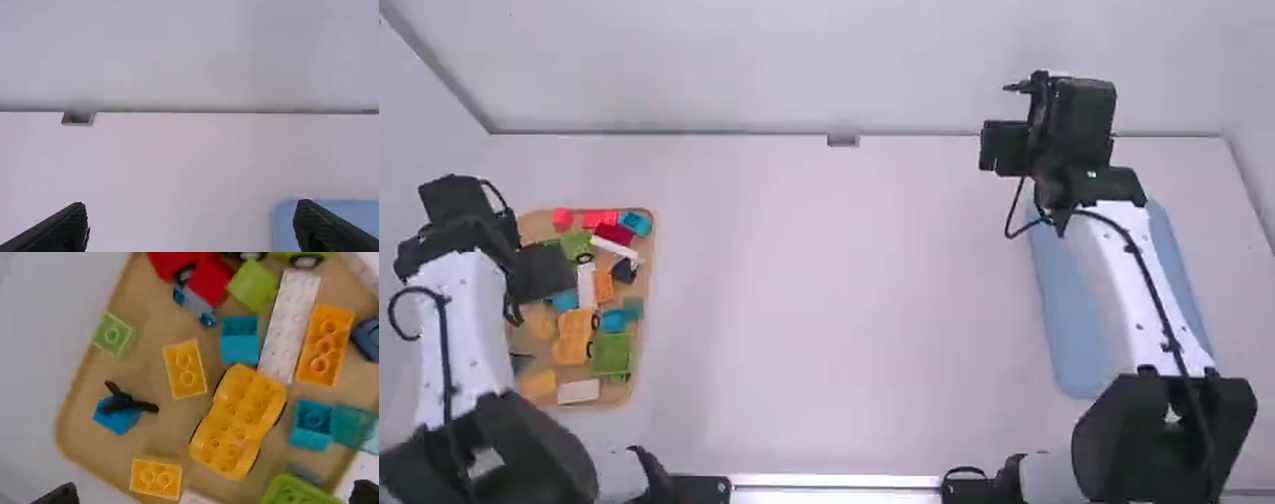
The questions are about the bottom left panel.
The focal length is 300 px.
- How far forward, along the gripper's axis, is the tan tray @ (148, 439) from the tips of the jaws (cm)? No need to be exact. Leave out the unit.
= 18
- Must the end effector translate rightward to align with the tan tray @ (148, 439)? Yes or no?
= No.
